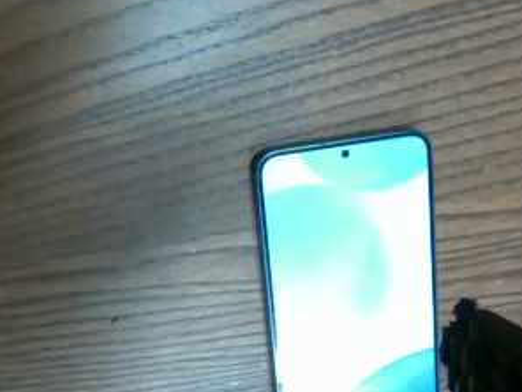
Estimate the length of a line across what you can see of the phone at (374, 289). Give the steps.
Actual span ≈ 7.4 cm
Opposite edges: (268, 293), (434, 287)
Span in pixels = √((434 - 268)² + (293 - 287)²) = 166 px
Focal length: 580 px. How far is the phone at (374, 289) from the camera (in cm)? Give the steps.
Depth = focal length × actual span / span in pixels = 580 × 7.4 / 166 = 25.9 cm
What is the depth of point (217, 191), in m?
0.240
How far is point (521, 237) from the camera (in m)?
0.263
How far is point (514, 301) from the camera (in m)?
0.269
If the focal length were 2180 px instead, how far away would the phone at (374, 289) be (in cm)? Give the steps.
Depth = focal length × actual span / span in pixels = 2180 × 7.4 / 166 = 97.2 cm
